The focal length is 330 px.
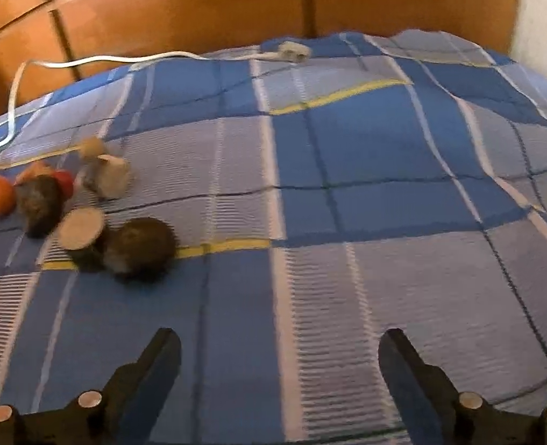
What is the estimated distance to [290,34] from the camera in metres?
0.44

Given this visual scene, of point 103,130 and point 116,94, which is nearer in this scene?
point 103,130

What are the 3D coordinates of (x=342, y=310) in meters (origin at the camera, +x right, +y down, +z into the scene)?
(0.033, 0.042, 0.151)

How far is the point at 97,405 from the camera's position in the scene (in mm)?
64

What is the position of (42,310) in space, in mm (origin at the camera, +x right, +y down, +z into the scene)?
(-143, 52, 162)

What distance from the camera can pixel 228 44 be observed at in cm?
44.7

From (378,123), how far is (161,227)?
0.19 m

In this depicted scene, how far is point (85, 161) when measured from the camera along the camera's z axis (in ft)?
0.86

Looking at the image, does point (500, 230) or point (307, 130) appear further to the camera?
point (307, 130)

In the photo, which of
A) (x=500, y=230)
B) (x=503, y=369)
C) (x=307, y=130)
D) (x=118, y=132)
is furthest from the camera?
(x=118, y=132)

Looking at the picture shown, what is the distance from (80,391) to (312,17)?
20.22 inches

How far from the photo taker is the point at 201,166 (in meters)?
0.24

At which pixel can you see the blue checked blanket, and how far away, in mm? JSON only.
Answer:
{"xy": [367, 216], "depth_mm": 193}

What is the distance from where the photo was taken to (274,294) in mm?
160

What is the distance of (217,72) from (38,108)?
311 mm

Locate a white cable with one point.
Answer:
(100, 58)

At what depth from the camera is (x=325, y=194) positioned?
21.0 centimetres

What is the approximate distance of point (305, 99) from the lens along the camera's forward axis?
11.25 inches

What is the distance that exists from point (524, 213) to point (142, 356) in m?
0.23
